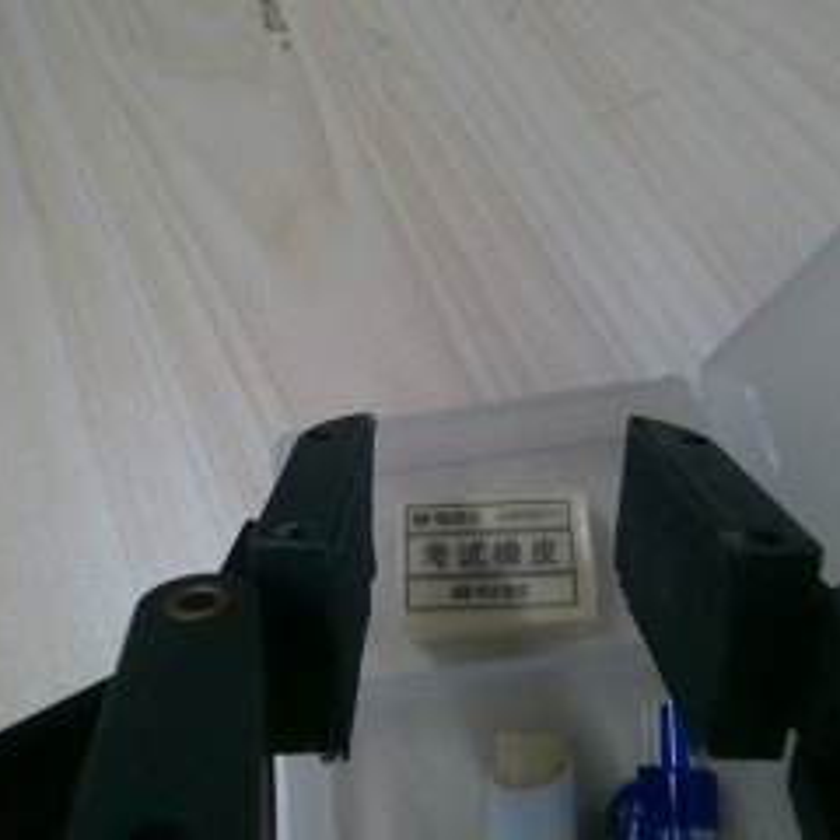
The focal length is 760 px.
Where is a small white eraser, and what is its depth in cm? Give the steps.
Position in the image: (491, 551)
Edges: (400, 568), (589, 558)
Span in pixels = sqrt((589 - 400)^2 + (568 - 558)^2) = 189 px
Physical span: about 3.1 cm
Depth = focal length * physical span / span in pixels = 760 * 3.1 / 189 = 12.5 cm
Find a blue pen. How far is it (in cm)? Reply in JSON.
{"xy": [663, 806], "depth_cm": 10.9}
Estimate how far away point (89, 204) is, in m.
0.18
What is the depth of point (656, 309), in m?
0.16
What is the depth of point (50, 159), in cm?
19.1
